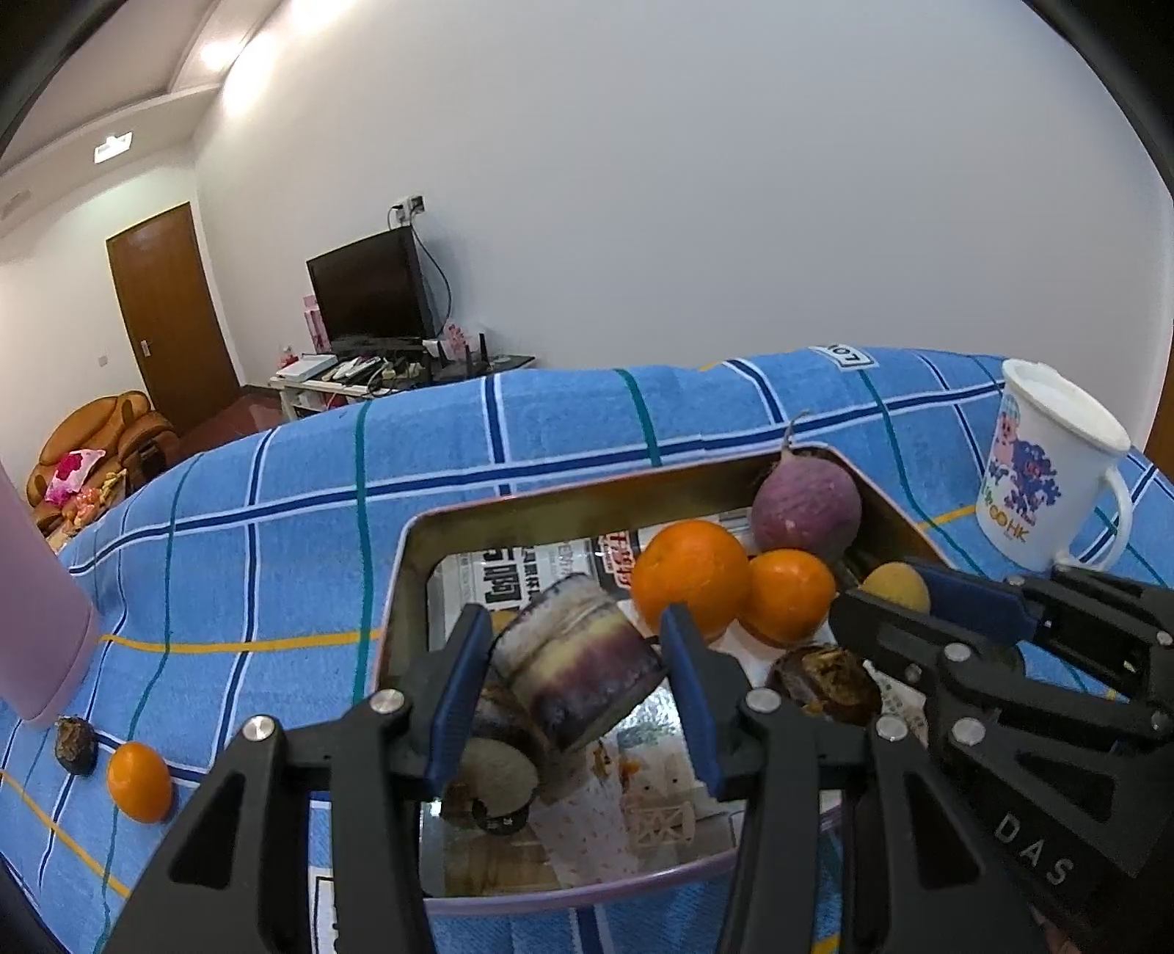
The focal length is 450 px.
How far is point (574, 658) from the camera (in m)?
0.10
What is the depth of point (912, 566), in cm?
11.4
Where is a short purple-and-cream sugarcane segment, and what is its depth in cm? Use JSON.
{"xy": [579, 660], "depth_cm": 9.5}
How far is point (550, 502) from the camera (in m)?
0.19
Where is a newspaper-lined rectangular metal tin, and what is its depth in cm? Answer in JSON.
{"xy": [412, 573], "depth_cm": 17.4}
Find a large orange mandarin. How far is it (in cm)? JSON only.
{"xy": [690, 577], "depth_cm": 15.1}
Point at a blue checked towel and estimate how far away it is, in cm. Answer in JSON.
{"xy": [293, 514], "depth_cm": 21.9}
